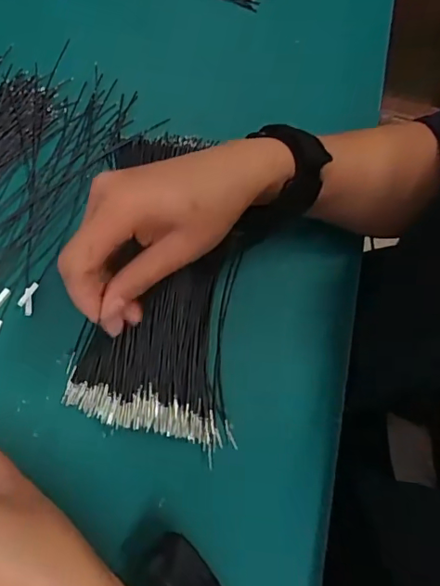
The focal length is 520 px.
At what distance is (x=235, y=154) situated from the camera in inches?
12.41

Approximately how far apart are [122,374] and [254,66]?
14.72 inches

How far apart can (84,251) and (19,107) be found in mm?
219

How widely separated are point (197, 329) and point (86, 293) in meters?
0.119

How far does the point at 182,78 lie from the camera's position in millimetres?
548

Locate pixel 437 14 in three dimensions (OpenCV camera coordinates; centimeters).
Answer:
(49.0, -65.9, 123.9)

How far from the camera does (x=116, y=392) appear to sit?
355 mm

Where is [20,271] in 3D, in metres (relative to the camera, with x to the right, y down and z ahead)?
(-0.154, -0.018, 0.373)

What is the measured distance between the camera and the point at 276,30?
20.73 inches

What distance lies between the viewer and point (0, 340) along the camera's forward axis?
0.358m

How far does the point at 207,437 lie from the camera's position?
364mm

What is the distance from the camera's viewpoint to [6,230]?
37.9cm

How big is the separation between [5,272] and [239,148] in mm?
195

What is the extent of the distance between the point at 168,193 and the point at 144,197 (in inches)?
0.57

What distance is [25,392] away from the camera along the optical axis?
1.162 feet

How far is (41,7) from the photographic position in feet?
1.556

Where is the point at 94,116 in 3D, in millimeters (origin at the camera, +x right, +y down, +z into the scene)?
(-114, -159, 431)

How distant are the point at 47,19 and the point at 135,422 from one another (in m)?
0.408
